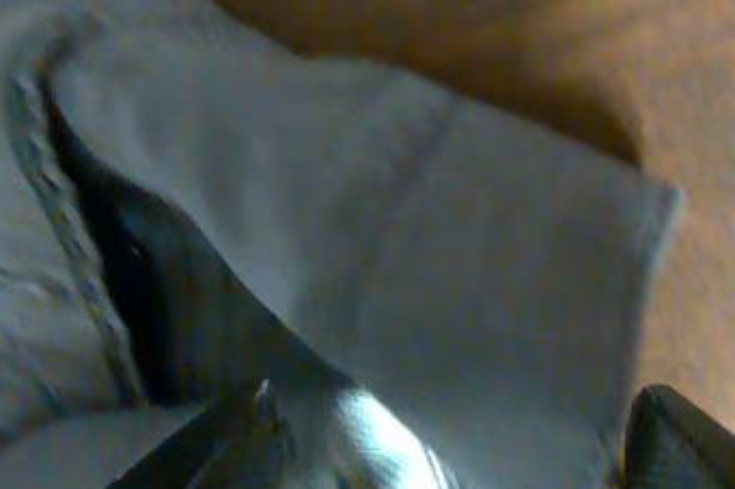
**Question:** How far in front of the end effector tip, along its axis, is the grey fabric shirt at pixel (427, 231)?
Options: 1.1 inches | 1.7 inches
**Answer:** 1.1 inches

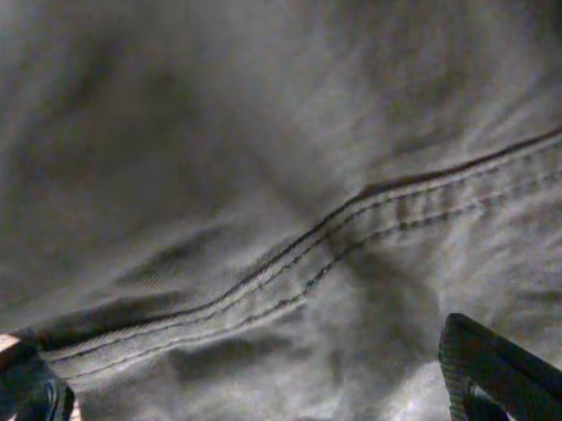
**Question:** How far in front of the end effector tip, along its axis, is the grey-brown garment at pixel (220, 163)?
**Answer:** 0.9 inches

